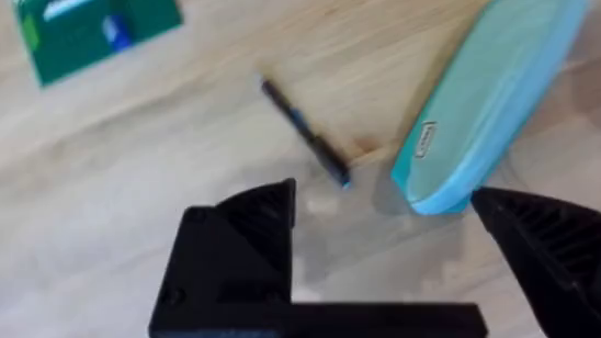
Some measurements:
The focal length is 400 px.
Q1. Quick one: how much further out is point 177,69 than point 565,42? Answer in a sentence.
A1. Point 177,69 sits deeper in the scene than point 565,42, by 10.3 cm.

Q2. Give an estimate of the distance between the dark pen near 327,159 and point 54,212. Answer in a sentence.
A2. The direct distance between the dark pen near 327,159 and point 54,212 works out to 28.2 cm.

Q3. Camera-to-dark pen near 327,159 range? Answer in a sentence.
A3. The camera sees the dark pen near 327,159 at a depth of 38.6 cm.

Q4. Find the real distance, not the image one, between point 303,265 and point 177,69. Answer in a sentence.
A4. The actual distance between point 303,265 and point 177,69 is close to 23.6 cm.

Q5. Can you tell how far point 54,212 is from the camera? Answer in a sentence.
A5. By my estimate, point 54,212 is 40.3 cm from the camera.

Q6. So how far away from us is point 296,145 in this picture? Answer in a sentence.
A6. Point 296,145 sits 39.9 cm from the camera.

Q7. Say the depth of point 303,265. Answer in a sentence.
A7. Looking through the camera, point 303,265 is about 38.6 cm away.

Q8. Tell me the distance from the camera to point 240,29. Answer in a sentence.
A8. The distance between the lens and point 240,29 is 41.2 cm.

